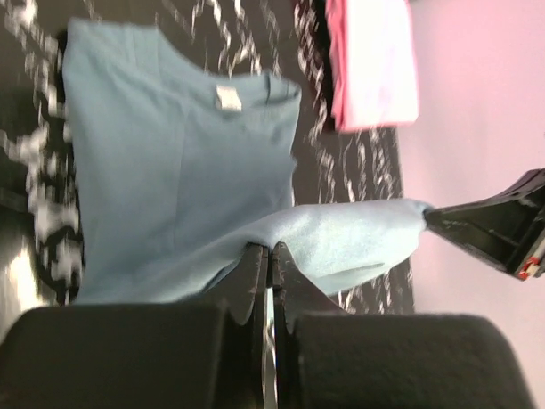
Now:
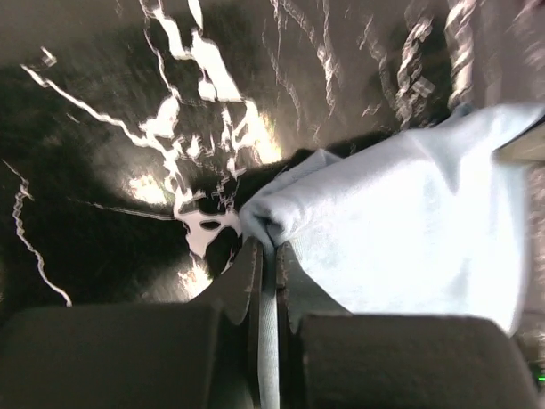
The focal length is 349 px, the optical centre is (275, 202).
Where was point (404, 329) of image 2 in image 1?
on the gripper
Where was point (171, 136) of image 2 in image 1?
[37, 154]
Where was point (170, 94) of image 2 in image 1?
[42, 127]
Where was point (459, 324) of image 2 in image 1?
on the gripper
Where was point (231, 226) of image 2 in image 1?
[70, 217]
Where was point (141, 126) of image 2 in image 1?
[17, 141]
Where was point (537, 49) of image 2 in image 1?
[327, 153]
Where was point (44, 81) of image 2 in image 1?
out of view
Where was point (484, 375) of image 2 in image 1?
on the gripper
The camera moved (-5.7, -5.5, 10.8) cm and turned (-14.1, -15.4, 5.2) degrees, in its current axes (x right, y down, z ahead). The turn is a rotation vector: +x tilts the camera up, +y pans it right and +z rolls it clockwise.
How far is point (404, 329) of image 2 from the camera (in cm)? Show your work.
Same point in image 1: it moves with the camera, so can't triangulate
Depth ≈ 3.3 cm
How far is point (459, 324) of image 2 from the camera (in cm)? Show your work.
Same point in image 1: it moves with the camera, so can't triangulate
Depth ≈ 3.3 cm
